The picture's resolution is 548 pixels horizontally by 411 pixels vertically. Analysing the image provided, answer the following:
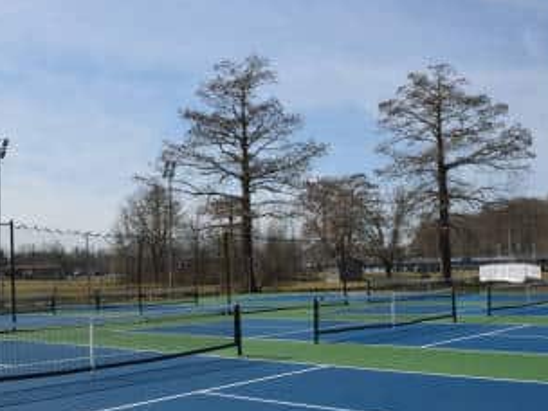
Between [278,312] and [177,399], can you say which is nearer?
[177,399]

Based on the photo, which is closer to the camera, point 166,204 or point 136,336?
point 136,336

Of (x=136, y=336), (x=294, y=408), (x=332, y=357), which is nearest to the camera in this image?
(x=294, y=408)

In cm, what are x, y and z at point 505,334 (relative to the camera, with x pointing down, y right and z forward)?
(319, 565, 1889)

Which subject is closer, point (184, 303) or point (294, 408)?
point (294, 408)

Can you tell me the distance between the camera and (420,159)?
4500cm

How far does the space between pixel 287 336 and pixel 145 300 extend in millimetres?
17114

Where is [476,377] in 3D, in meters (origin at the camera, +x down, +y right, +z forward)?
(2.73, 3.18, 12.07)

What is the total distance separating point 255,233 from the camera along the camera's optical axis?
4570 centimetres

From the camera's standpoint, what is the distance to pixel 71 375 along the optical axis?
12.2 meters

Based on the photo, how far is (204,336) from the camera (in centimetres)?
1858

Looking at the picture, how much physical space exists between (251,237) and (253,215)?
411cm

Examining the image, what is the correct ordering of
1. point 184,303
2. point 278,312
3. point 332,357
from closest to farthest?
point 332,357, point 278,312, point 184,303

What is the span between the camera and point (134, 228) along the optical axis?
177 feet

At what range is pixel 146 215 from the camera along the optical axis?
52.4m

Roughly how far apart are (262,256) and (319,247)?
6453 mm

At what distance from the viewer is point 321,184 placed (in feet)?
165

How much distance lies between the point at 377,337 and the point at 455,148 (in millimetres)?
28982

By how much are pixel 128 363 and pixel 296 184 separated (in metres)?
34.9

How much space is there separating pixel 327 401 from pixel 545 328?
12231mm

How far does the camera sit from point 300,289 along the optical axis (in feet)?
151

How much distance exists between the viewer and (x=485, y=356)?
1477 cm

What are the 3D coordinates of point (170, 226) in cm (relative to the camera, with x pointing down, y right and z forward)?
(130, -643, 4569)
